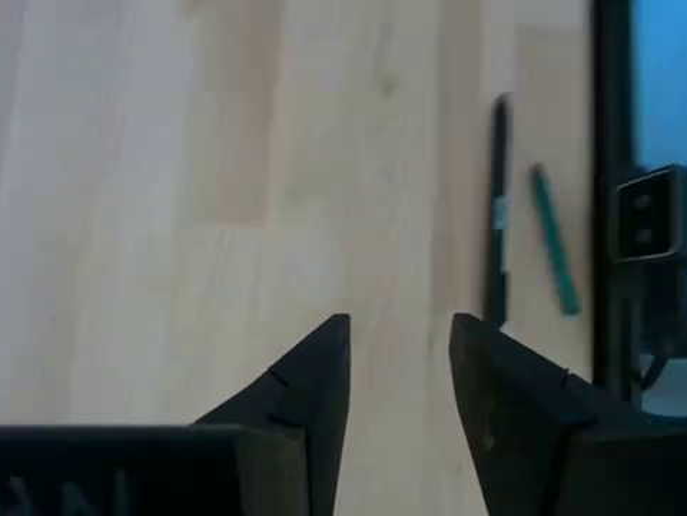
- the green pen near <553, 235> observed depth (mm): 263
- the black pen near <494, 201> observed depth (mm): 263
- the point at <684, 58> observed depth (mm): 293
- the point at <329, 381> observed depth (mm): 75
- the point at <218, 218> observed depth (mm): 256
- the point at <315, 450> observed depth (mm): 67
